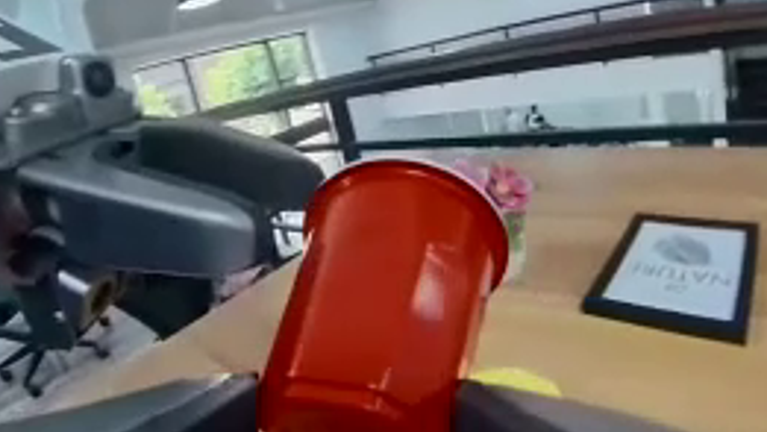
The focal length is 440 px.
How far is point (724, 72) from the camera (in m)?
3.579
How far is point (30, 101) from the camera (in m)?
0.168
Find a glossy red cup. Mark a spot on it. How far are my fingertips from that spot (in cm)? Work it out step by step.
Where the fingertips would meet: pixel (327, 376), depth ≈ 10.7 cm
Glossy red cup: pixel (383, 327), depth ≈ 9.8 cm
Ahead = object depth - fingertip depth = 9.8 - 10.7 = -0.9 cm
Right of the fingertips ≈ 1.3 cm
Down from the fingertips ≈ -1.7 cm
Total distance = sqrt(ahead^2 + right^2 + down^2) = sqrt((-0.9)^2 + 1.3^2 + (-1.7)^2) = 2.3 cm
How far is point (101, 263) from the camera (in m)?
0.150
